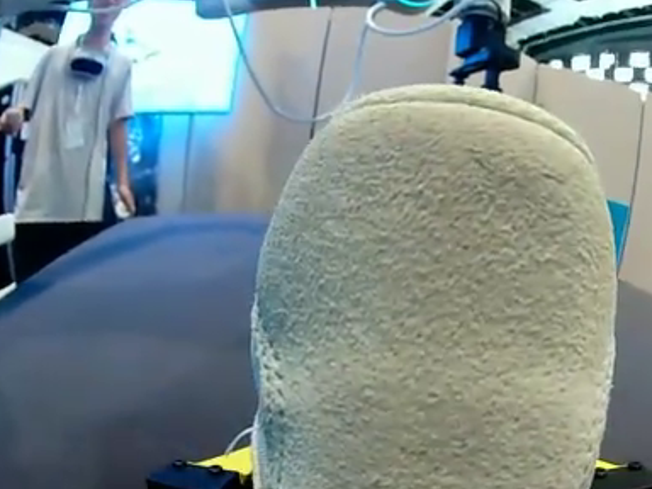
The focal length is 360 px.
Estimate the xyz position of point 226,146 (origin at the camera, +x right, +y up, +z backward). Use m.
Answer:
(-0.573, 0.560, -1.929)

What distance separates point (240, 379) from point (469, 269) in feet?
0.578

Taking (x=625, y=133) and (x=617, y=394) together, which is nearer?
(x=617, y=394)

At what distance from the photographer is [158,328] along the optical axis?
0.836ft

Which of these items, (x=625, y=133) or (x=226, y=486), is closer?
(x=226, y=486)

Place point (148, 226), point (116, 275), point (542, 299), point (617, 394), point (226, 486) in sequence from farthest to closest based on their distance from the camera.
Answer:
point (148, 226), point (116, 275), point (617, 394), point (226, 486), point (542, 299)

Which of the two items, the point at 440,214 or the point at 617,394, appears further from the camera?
the point at 617,394

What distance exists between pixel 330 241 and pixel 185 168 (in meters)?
2.121

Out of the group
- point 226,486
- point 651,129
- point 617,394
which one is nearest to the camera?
point 226,486

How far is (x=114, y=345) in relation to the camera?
8.83 inches

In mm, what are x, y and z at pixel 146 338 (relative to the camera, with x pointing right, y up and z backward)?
(-136, -61, -237)

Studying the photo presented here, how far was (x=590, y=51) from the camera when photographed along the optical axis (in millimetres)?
3872

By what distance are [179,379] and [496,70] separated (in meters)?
0.576

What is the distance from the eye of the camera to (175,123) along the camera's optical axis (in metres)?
1.908

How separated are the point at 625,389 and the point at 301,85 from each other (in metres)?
1.995

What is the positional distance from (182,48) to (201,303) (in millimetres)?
1824

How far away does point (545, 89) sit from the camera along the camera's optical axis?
1968 millimetres

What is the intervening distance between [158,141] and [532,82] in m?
2.385

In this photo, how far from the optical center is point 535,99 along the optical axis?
2022 mm

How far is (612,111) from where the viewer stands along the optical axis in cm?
175.8

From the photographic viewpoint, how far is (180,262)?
440 mm

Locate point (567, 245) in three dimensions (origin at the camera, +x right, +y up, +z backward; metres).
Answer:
(0.038, 0.001, -0.047)

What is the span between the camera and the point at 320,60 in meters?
1.830
